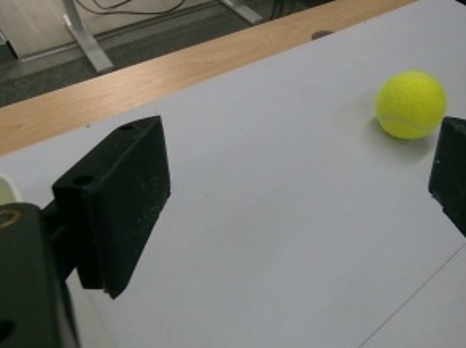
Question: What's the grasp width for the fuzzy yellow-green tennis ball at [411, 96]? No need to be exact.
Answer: 6 cm

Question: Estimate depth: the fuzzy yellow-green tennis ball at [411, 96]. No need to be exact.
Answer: 31 cm

